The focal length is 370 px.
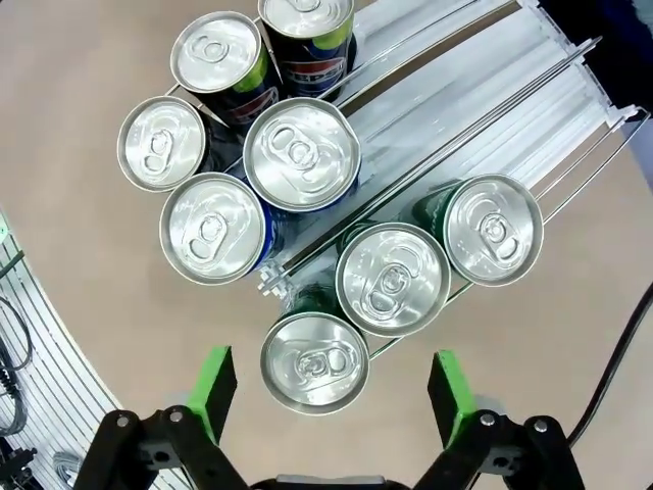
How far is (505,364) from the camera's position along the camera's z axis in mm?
301

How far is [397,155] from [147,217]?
226mm

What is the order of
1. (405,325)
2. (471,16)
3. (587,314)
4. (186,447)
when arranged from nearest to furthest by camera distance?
(186,447) → (405,325) → (471,16) → (587,314)

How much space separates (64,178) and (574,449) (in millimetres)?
634

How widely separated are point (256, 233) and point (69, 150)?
11.57 inches

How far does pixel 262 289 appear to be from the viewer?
0.990ft

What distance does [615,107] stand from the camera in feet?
0.868

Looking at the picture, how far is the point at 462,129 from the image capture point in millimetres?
282

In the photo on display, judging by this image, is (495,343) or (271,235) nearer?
(271,235)

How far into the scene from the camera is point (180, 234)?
6.38 inches

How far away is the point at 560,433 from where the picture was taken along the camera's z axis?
0.259 ft

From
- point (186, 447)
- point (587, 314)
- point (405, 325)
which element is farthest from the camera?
point (587, 314)

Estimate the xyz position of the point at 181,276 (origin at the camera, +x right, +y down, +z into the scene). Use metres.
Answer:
(-0.128, 0.021, 0.309)

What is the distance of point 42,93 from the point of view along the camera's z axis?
301 millimetres

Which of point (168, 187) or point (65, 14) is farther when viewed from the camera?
point (65, 14)

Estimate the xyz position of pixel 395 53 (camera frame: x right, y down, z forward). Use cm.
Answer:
(6.0, -17.1, 28.0)

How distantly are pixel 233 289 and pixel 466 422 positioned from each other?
0.247 m

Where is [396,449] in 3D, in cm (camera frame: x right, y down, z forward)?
(6.9, 19.0, 31.4)

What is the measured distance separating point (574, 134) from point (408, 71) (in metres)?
0.169

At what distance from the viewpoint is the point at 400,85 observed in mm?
282

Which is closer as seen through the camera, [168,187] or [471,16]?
[168,187]

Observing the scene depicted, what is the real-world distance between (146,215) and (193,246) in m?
0.180

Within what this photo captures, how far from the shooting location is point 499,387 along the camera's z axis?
0.995ft
